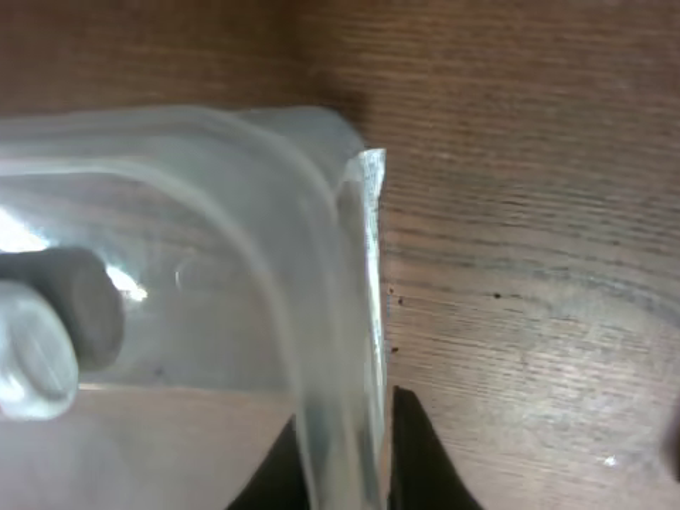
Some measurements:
To widen the gap from the container seen at 204,196, which vertical direction should the gripper move in the picture?
Answer: down
Does shifting the gripper leftward increase its distance from the container seen at 204,196? Return a boolean.
Answer: false
